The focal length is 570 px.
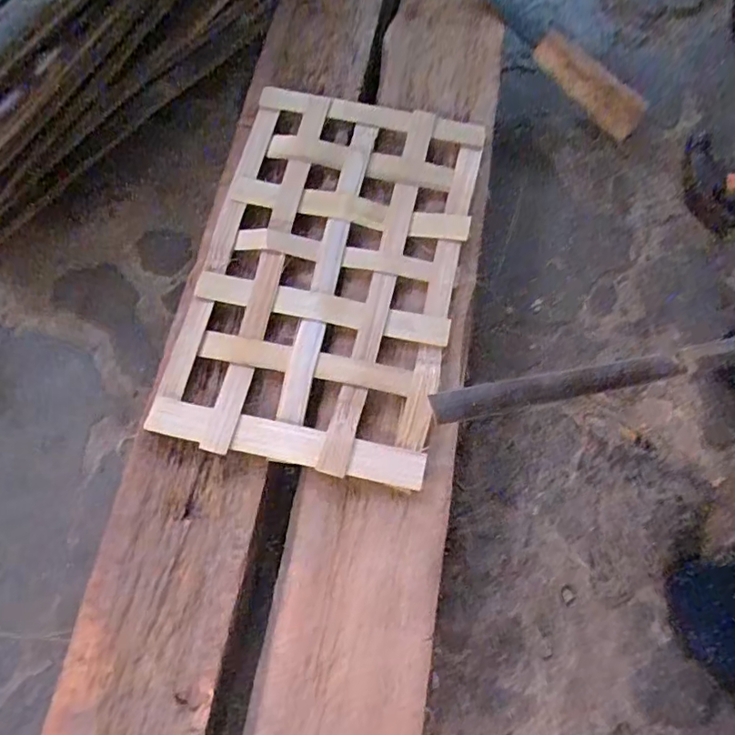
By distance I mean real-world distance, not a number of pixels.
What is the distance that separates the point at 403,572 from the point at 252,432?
156mm

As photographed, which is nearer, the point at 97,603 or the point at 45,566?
the point at 97,603

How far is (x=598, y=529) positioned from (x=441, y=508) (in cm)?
15.1

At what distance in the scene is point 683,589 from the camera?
1.540 feet

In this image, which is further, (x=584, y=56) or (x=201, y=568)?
(x=584, y=56)

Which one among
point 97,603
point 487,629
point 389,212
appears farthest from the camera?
point 389,212

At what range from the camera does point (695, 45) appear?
640 mm

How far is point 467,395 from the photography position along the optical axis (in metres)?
0.389

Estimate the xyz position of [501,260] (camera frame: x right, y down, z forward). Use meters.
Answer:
(0.128, -0.102, 0.544)

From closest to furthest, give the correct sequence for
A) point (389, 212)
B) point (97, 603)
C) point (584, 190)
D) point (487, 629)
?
point (97, 603)
point (487, 629)
point (389, 212)
point (584, 190)

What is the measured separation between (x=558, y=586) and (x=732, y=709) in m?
0.153

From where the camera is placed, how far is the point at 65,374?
52.5 centimetres

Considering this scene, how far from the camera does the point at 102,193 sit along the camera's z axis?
0.561m

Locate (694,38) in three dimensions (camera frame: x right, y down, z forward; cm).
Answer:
(37.0, -37.2, 64.3)

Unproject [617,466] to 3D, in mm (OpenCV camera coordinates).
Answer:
(219, 87, 498)

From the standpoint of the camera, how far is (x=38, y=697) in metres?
0.438

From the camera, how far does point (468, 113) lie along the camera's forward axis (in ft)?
1.822

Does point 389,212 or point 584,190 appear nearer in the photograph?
point 389,212

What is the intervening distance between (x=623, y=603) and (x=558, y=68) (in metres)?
0.521

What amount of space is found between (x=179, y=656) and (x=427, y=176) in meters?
0.445

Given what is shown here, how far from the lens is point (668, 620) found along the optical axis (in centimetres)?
46.1

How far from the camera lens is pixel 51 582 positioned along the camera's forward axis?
1.523 ft

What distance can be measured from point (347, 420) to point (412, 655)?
0.174 metres
